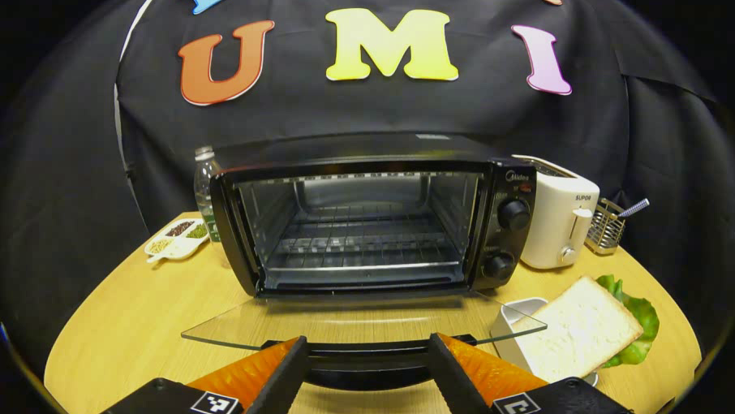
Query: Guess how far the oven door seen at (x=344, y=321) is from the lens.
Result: ~0.257 m.
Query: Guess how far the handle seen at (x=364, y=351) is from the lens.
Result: ~0.129 m.
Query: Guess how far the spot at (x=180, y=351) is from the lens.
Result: ~0.197 m.
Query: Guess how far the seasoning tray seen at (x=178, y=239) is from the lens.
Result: ~0.407 m.
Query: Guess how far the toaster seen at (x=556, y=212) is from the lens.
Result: ~0.272 m.
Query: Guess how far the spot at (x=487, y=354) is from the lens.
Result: ~0.101 m.
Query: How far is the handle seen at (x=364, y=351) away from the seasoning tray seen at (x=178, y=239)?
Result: ~0.465 m.
